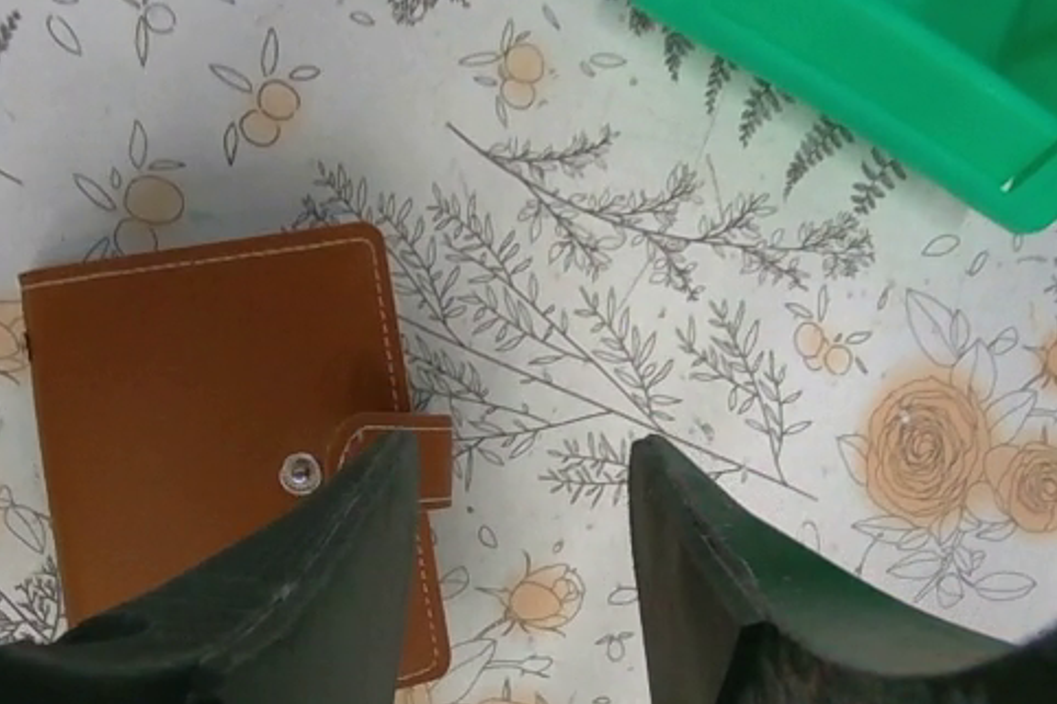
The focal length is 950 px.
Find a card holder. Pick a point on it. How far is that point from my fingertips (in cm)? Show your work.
Where the fingertips would meet: at (521, 456), depth ≈ 14.9 cm
Card holder: at (211, 349), depth ≈ 20.0 cm
Forward = object depth − fingertip depth = 20.0 − 14.9 = 5.1 cm
Right of the fingertips ≈ -6.6 cm
Down from the fingertips ≈ -1.6 cm
Distance = √(forward² + right² + down²) = √(5.1² + (-6.6)² + (-1.6)²) = 8.5 cm
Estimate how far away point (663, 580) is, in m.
0.110
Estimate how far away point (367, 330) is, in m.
0.206
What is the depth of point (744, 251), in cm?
25.2
